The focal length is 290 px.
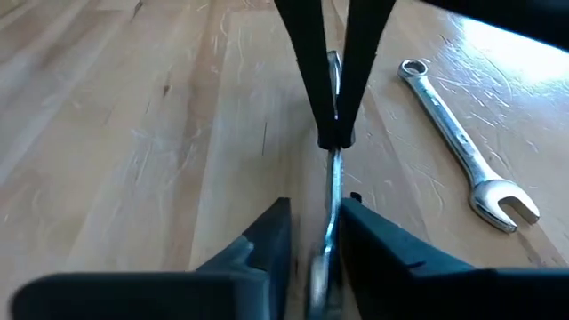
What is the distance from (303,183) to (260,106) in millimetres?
50

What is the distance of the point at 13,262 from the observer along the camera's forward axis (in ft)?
0.282

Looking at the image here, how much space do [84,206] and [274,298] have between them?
0.247ft

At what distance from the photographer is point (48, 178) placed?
0.346 ft

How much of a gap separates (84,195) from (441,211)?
126 mm

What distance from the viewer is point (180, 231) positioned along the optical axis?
0.303ft

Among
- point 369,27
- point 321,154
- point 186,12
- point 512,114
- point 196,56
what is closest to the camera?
point 369,27

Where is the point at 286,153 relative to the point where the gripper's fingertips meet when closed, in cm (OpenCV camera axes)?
(-1.2, -2.2, 0.3)

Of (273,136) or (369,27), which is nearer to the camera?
(369,27)

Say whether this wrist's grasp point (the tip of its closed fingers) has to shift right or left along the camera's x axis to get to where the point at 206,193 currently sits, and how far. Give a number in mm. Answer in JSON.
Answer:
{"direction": "left", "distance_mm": 40}

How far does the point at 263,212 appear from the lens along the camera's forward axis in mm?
92

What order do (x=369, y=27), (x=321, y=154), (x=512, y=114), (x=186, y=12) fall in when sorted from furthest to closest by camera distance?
1. (x=186, y=12)
2. (x=512, y=114)
3. (x=321, y=154)
4. (x=369, y=27)

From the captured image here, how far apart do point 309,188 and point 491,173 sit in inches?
2.74

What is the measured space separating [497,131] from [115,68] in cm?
19.1

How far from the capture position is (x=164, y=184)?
0.104 metres

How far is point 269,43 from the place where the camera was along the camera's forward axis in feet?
0.559

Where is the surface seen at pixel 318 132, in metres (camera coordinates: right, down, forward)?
(0.011, -0.011, 0.109)

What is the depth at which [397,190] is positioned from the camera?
0.105 metres

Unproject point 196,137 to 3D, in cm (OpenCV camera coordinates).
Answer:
(-3.9, -1.0, 12.1)

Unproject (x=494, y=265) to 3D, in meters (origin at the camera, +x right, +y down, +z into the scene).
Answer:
(0.061, 0.031, 0.085)

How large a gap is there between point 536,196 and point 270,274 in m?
0.104

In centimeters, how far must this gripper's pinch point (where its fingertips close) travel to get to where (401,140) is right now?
4.7

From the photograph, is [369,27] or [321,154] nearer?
[369,27]

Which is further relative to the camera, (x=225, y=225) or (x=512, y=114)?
(x=512, y=114)

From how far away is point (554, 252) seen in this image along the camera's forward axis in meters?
0.091

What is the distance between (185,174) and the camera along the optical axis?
0.107 meters

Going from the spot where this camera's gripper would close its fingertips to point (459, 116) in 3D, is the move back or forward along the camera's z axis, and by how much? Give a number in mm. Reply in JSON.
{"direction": "forward", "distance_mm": 21}
